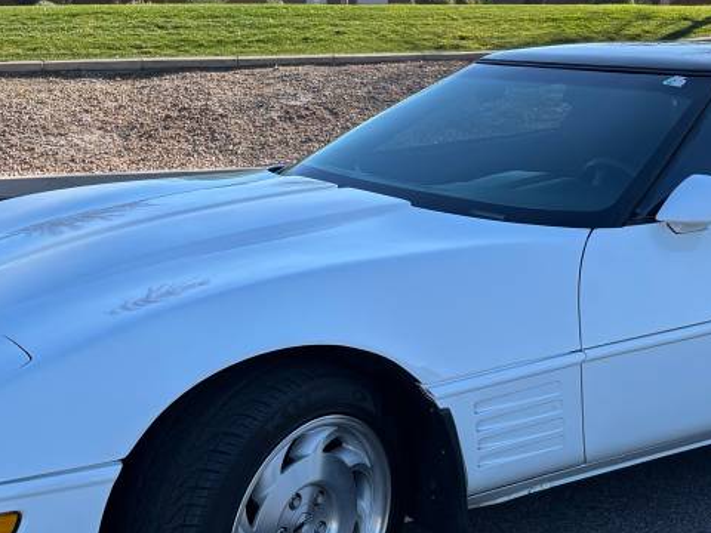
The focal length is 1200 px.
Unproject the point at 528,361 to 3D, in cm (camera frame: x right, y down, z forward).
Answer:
(42, 23, 290)

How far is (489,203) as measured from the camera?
328 cm

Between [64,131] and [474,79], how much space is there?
7791mm

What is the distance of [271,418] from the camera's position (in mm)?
2551

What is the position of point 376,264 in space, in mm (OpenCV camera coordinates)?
(53, -4, 2812)

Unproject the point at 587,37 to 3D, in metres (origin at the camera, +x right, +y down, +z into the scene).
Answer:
(3.06, -3.01, 15.65)

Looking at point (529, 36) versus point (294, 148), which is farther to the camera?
point (529, 36)

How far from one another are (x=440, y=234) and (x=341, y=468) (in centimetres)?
65

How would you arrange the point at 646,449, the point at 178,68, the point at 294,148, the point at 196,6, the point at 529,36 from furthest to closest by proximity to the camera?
1. the point at 196,6
2. the point at 529,36
3. the point at 178,68
4. the point at 294,148
5. the point at 646,449

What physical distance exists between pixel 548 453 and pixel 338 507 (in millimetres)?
555

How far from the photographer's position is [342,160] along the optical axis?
12.8ft

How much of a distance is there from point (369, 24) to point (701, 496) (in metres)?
13.8

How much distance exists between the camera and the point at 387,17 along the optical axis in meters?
17.9

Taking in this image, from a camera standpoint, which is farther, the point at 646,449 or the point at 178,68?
the point at 178,68

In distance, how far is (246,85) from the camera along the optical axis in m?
12.6

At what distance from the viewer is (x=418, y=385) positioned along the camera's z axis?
109 inches

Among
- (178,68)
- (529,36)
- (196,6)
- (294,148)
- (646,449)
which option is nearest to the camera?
(646,449)

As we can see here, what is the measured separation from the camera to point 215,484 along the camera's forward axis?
248 cm

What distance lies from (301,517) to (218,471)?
0.33 m

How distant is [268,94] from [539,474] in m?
9.69

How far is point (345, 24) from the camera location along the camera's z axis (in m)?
16.8

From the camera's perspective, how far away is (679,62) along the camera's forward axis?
3.70 metres
